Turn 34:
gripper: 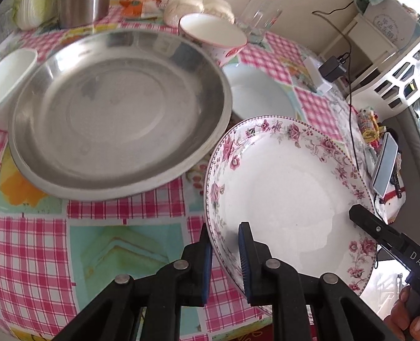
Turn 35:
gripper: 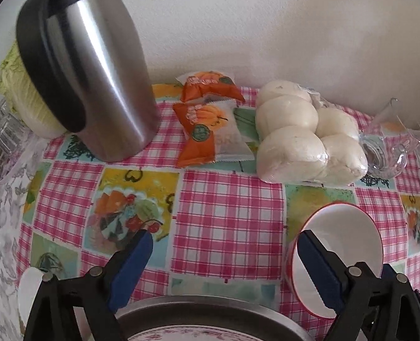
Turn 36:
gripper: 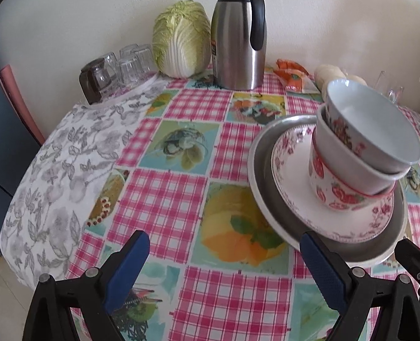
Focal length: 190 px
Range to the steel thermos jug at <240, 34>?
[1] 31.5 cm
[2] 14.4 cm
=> [1]
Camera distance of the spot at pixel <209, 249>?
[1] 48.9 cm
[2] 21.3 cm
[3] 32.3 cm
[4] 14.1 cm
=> [2]
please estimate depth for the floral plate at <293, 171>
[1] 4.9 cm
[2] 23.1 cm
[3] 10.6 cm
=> [2]
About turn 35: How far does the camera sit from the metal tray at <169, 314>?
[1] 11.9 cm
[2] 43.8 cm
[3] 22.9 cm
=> [1]
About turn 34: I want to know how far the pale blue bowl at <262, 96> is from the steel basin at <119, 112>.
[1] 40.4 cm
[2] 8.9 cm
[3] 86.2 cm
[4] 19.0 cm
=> [4]
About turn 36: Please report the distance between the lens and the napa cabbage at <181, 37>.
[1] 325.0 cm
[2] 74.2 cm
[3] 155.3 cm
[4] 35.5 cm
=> [4]
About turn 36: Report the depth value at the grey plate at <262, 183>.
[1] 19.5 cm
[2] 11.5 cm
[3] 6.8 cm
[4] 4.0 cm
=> [1]
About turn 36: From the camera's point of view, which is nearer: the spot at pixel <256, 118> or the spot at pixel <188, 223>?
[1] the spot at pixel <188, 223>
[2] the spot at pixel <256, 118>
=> [1]
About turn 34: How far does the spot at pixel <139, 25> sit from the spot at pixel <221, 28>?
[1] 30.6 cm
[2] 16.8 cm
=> [2]
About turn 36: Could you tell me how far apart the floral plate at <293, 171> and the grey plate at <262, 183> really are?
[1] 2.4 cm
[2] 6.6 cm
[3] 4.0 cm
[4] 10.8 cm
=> [2]
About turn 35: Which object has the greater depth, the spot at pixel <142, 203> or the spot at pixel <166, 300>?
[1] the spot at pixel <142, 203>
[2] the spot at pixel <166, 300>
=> [1]
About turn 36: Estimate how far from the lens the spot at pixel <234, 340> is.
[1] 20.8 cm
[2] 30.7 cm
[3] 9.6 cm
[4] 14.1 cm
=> [4]
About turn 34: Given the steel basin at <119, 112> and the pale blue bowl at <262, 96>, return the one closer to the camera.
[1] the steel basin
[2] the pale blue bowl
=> [1]
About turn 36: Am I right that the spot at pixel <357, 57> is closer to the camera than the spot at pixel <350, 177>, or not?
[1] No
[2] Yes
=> [1]
